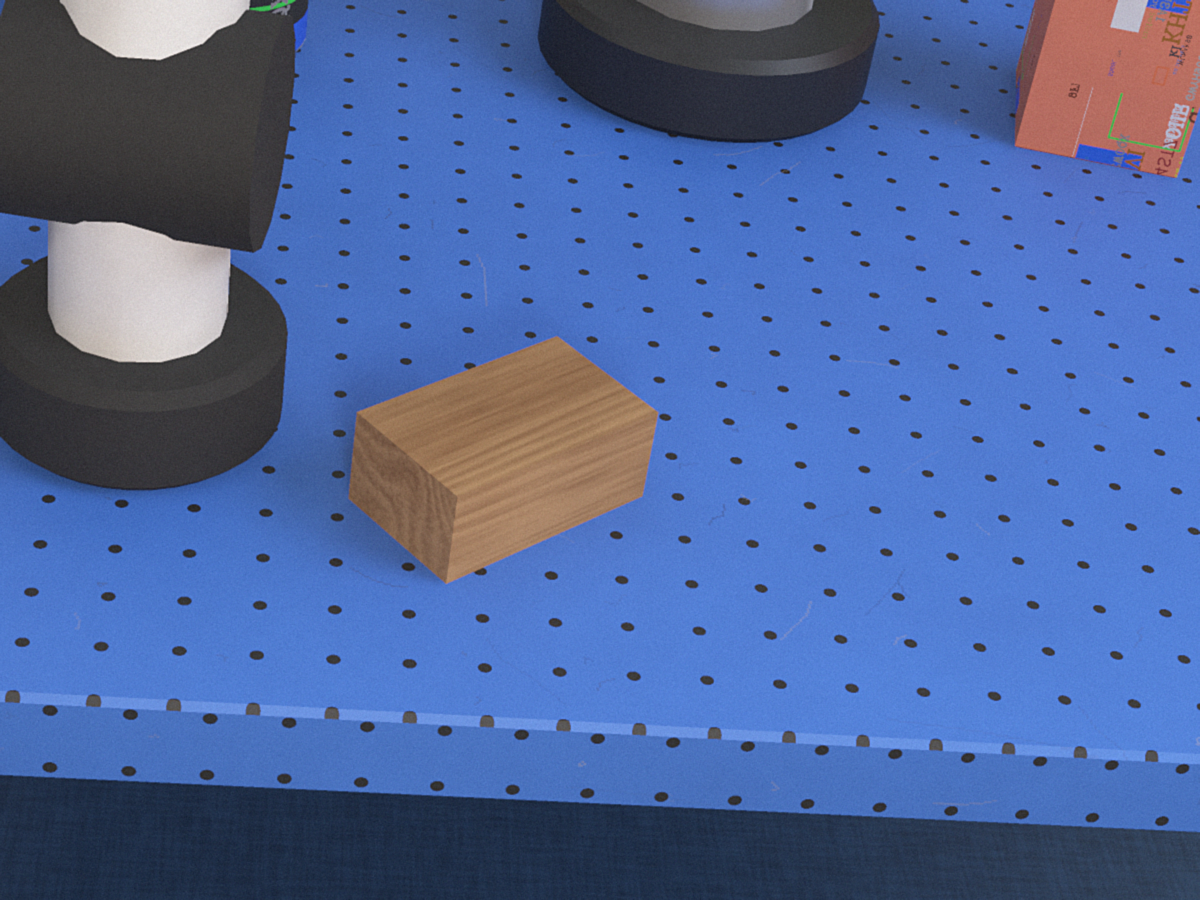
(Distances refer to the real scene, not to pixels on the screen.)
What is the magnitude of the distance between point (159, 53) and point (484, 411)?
5.44 inches

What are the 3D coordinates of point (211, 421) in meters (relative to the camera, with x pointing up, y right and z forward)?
(0.008, -0.110, 0.673)

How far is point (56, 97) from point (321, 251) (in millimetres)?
186

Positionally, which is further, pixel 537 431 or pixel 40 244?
pixel 40 244

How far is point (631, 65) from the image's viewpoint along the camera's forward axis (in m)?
0.88

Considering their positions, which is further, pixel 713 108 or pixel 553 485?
pixel 713 108

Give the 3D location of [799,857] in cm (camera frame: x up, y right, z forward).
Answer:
(-25.4, 12.4, 147.9)

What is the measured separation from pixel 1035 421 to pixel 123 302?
0.30m

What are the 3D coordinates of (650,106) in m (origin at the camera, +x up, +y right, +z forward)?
(0.129, 0.019, 0.890)

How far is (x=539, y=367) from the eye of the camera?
0.70 metres

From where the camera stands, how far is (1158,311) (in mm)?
843

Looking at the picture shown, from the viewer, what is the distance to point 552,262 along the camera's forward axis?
813mm

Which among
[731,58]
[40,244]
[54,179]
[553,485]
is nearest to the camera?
[54,179]

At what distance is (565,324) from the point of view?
0.78 metres

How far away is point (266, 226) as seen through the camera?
67.1 cm

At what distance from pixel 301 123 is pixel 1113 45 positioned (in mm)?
307

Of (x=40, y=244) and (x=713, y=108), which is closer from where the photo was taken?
(x=40, y=244)

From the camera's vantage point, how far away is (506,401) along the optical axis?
689mm

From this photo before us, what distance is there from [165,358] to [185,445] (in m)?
0.03

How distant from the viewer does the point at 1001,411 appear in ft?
2.55

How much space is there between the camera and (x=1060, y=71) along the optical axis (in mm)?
907

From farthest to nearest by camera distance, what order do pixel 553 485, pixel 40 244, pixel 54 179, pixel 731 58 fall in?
1. pixel 731 58
2. pixel 40 244
3. pixel 553 485
4. pixel 54 179

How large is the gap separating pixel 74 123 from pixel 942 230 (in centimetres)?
36.0
